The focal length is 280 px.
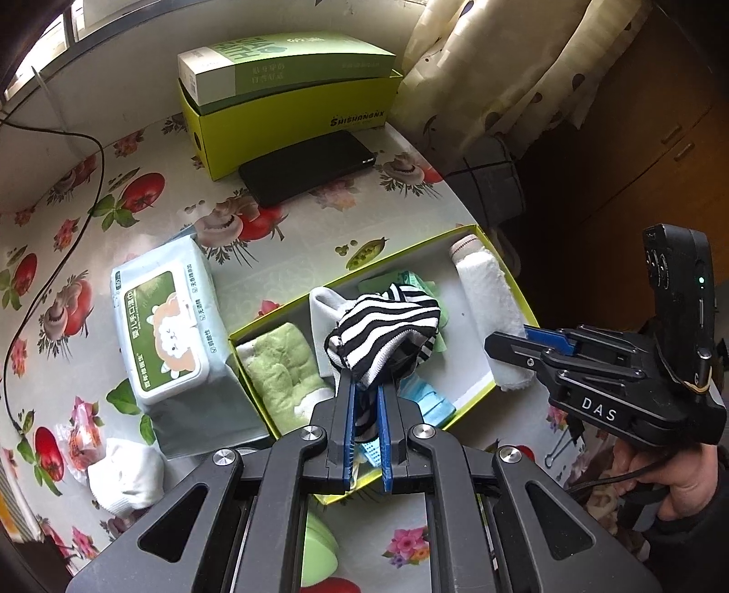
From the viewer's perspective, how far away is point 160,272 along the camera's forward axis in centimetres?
17.1

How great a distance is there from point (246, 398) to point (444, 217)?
296 millimetres

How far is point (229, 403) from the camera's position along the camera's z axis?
0.173 m

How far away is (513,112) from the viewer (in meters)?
0.539

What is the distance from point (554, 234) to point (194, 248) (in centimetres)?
98.6

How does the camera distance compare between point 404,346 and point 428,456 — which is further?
point 404,346

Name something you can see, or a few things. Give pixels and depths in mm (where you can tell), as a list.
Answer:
- black-and-white striped sock (387,332): 111 mm
- yellow-green carton (292,105): 248 mm
- snack packet (78,438)
- yellow-rimmed box (411,252): 268 mm
- black phone (305,163): 301 mm
- white sock (127,474)

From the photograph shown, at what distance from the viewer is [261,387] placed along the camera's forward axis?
7.38 inches

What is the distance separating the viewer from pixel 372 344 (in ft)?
0.361

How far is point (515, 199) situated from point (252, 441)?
2.569ft

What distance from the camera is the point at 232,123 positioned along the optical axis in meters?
0.222

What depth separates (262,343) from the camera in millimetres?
197

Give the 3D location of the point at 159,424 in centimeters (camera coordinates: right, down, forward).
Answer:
(-14.8, 8.7, 15.1)

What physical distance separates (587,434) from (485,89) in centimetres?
56.2

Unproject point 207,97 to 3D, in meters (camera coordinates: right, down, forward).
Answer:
(-0.143, -0.193, 0.175)

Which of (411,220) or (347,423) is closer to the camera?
(347,423)

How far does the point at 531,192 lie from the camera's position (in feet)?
2.338

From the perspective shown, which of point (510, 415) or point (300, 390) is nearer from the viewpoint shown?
point (300, 390)
